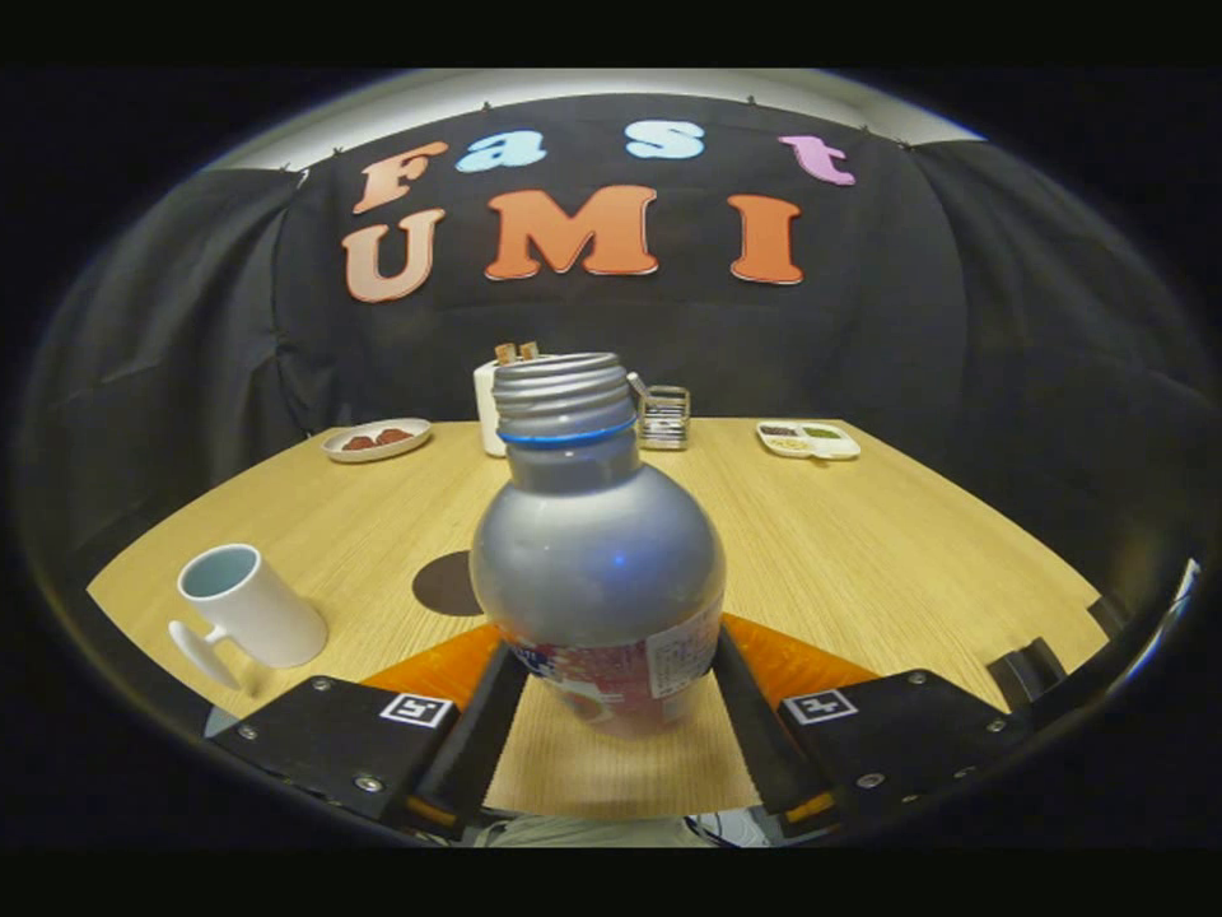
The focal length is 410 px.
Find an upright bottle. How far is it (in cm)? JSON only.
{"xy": [596, 561], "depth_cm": 8.8}
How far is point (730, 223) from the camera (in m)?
0.713
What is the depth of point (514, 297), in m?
0.795
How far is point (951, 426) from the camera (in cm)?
84.0
